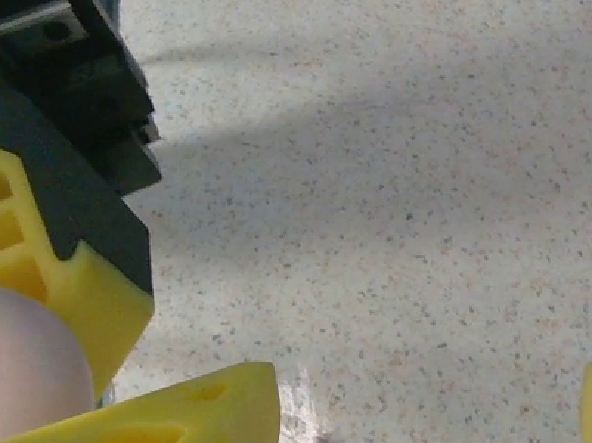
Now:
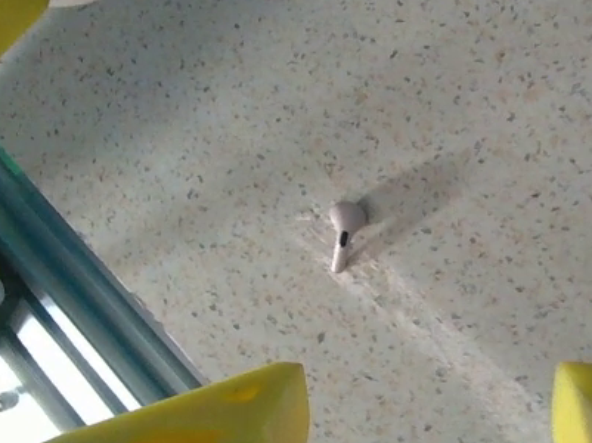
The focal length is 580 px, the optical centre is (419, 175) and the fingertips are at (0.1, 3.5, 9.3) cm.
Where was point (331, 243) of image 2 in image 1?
out of view
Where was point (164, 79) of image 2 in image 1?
[263, 235]
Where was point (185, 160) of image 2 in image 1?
[232, 307]
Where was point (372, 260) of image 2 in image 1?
out of view
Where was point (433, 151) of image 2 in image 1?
out of view
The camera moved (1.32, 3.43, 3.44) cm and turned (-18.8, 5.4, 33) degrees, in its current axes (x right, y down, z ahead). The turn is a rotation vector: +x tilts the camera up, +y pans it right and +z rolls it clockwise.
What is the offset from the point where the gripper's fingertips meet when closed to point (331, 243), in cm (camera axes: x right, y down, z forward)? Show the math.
Same point in image 1: out of view, so can't triangulate
Estimated depth ≈ 26.3 cm
Right of the camera = (x - centre x) · depth / focal length = (331 - 419) · 26.3 / 580 = -4.0 cm
Down from the camera = (y - centre y) · depth / focal length = (243 - 175) · 26.3 / 580 = 3.1 cm
Offset = (right, down, depth) - fingertips = (-4.0, 3.1, 26.3) - (0.1, 3.5, 9.3) = (-4.1, -0.4, 17.0) cm
Is that point where the fingertips would close? no
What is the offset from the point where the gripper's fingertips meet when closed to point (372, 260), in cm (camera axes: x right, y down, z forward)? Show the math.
Same point in image 1: out of view, so can't triangulate
Estimated depth ≈ 25.5 cm
Right of the camera = (x - centre x) · depth / focal length = (372 - 419) · 25.5 / 580 = -2.1 cm
Down from the camera = (y - centre y) · depth / focal length = (260 - 175) · 25.5 / 580 = 3.7 cm
Offset = (right, down, depth) - fingertips = (-2.1, 3.7, 25.5) - (0.1, 3.5, 9.3) = (-2.2, 0.2, 16.2) cm
Is that point where the fingertips would close? no
